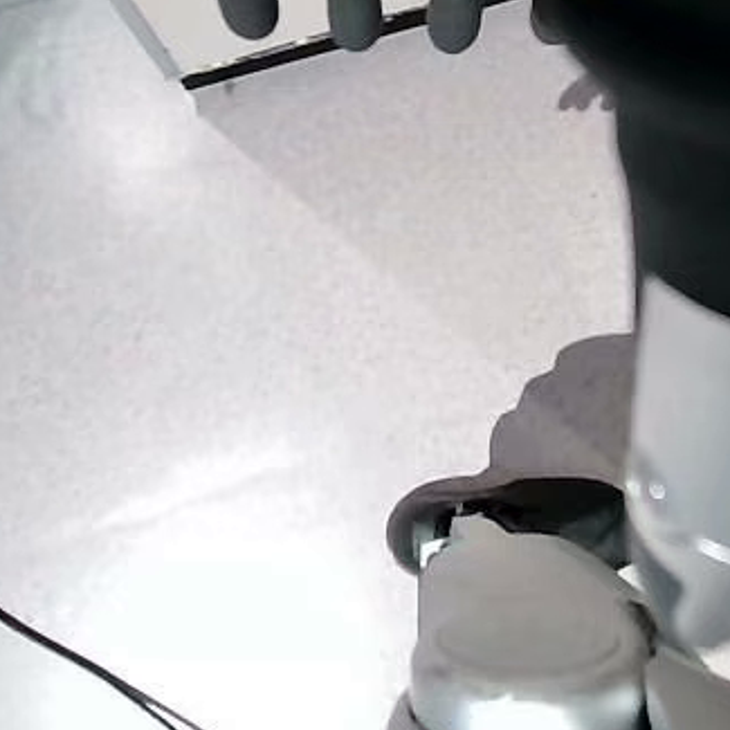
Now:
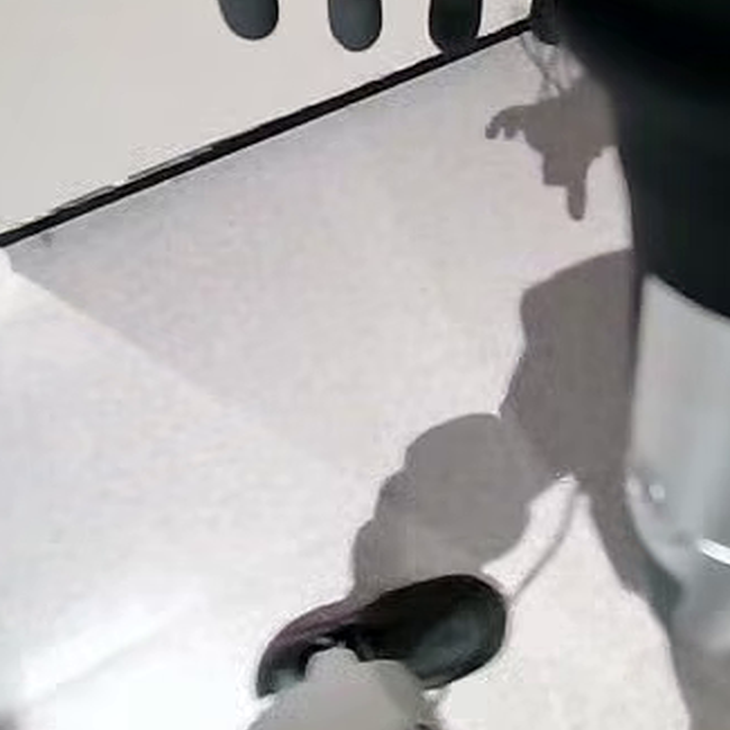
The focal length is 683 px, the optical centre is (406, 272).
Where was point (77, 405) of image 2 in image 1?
[246, 247]
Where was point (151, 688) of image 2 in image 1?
[289, 511]
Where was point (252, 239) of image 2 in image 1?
[426, 116]
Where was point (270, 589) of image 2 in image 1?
[406, 448]
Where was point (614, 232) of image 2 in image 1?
out of view
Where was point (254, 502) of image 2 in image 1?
[400, 366]
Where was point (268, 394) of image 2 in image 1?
[424, 269]
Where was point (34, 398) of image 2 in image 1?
[209, 234]
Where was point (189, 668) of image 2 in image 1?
[325, 501]
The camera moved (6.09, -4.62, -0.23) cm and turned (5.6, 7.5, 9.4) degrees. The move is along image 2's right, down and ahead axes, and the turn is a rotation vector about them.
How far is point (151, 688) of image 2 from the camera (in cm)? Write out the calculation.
Same point in image 1: (289, 511)
Lens distortion: too large to triangulate
Depth: about 50.1 cm
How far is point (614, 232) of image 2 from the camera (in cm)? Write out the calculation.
Same point in image 1: out of view, so can't triangulate
Depth: about 62.9 cm
